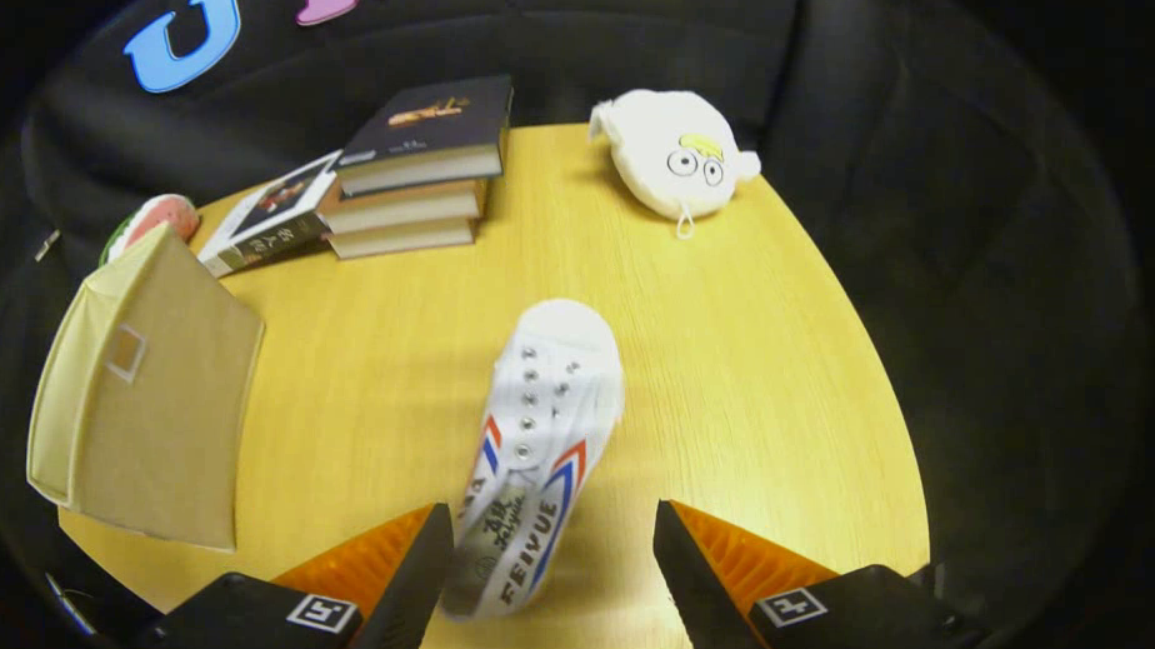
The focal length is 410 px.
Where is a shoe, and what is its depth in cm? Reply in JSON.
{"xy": [538, 457], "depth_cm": 23.4}
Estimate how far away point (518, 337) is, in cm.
27.8
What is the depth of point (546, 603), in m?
0.220
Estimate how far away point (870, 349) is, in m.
0.298
